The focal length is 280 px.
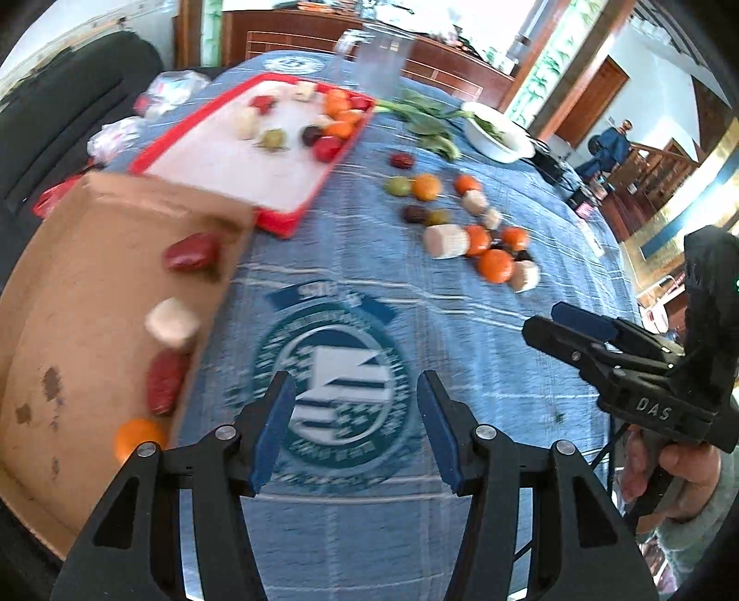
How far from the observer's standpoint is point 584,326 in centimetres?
16.3

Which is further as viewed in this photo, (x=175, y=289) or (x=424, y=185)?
(x=424, y=185)

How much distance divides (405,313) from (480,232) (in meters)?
0.123

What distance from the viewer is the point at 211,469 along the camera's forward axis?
0.057 meters

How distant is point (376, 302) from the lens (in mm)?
230

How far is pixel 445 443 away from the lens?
0.252ft

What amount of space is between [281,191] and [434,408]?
24.5 cm

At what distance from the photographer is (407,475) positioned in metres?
0.175

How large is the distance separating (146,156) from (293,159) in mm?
171

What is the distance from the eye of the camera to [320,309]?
21.6cm

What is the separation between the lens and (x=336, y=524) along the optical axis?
14.8cm

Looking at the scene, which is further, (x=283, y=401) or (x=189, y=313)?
(x=189, y=313)

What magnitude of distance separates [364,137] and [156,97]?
817 mm

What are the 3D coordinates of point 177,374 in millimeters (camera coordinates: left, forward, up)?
(107, 143, -42)

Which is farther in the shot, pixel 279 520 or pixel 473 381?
pixel 473 381

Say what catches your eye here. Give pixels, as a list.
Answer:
- flat cardboard box (82,323)

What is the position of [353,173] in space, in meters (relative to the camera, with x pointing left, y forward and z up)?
(0.002, 0.296, 0.147)

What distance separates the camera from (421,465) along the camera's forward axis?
0.180 metres
